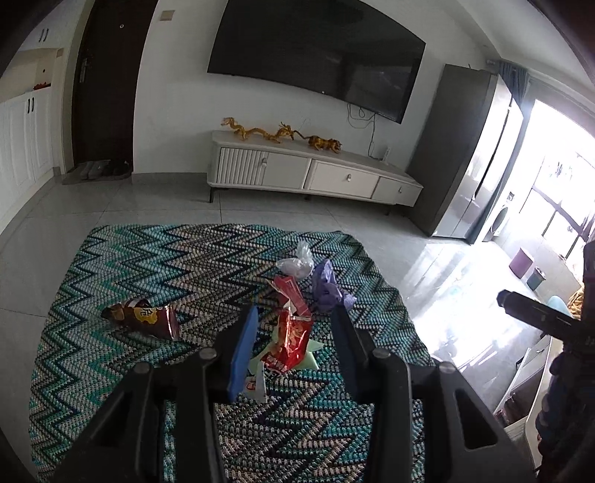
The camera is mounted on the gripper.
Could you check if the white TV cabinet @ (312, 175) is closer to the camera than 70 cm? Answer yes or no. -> no
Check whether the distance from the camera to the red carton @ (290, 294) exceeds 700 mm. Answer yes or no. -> no
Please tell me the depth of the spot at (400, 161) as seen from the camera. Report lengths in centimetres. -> 194.9
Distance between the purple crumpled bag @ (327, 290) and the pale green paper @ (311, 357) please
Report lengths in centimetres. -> 11.3
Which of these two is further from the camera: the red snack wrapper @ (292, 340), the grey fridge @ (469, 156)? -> grey fridge
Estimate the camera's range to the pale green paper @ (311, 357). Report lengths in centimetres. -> 22.7
